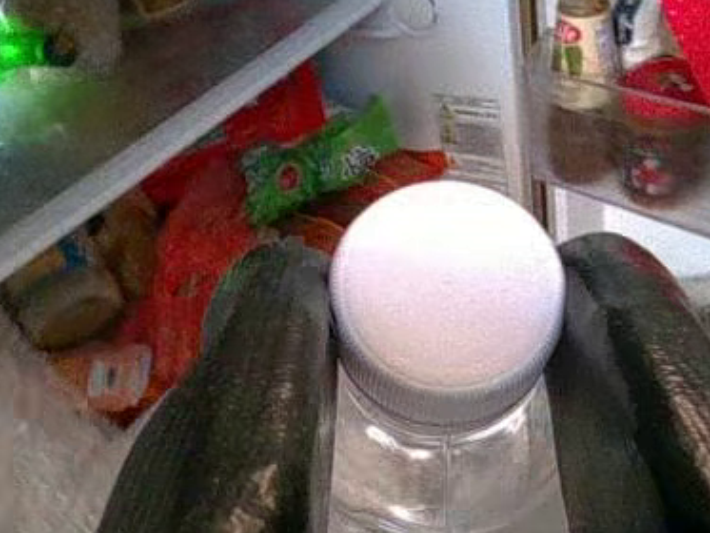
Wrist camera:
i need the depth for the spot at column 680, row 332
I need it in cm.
roughly 7 centimeters
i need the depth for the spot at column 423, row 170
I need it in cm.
roughly 73 centimeters
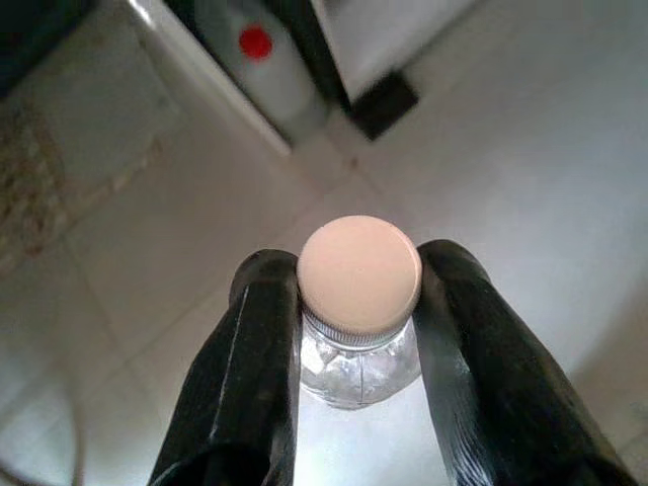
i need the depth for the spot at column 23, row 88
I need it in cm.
roughly 104 centimeters
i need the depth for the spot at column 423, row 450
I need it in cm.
roughly 63 centimeters
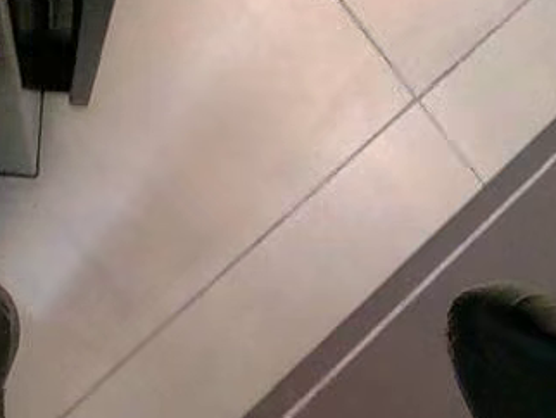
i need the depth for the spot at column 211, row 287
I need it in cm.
roughly 64 centimeters
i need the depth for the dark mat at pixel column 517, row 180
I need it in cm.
roughly 70 centimeters
